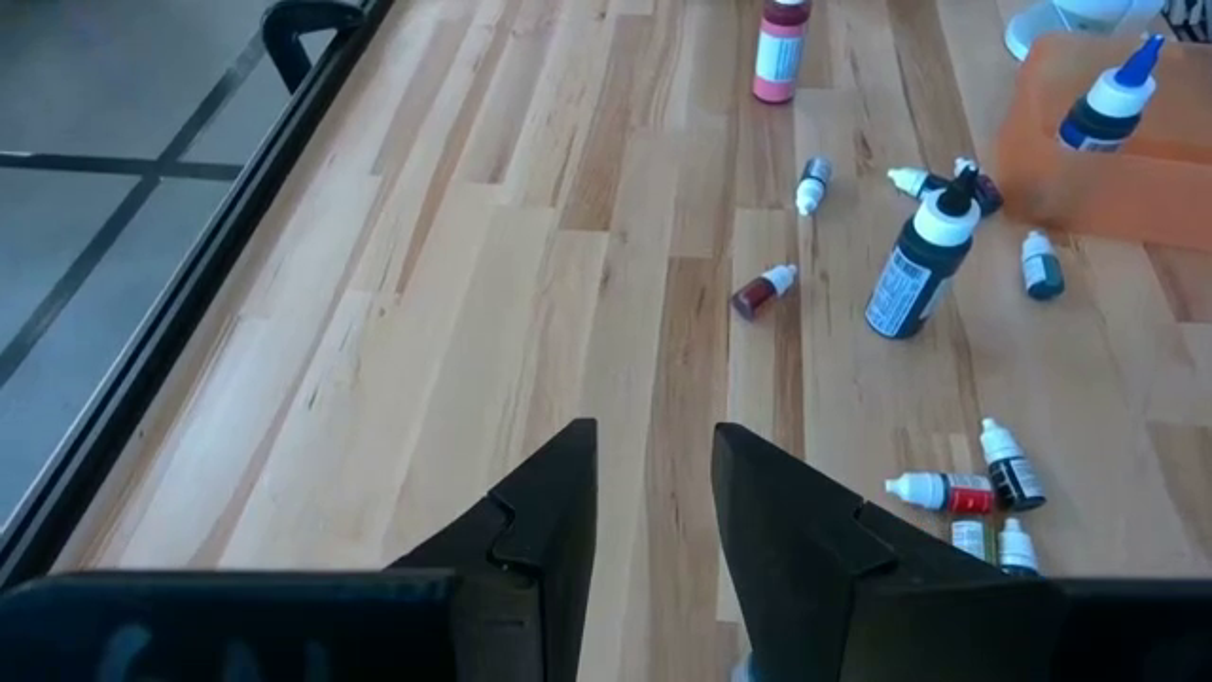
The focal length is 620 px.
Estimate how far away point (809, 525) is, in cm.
6.9
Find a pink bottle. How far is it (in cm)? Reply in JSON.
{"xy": [767, 86], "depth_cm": 48.7}
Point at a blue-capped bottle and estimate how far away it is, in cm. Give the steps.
Location: (1101, 122)
Endpoints: (1099, 79), (1140, 115)
Apparent size = sqrt((1140 - 1099)^2 + (115 - 79)^2) = 55 px
Actual size ≈ 3.1 cm
Distance from the camera = focal length * actual size / apparent size = 620 * 3.1 / 55 = 34.9 cm
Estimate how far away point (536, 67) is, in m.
0.552
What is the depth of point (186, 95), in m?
1.989
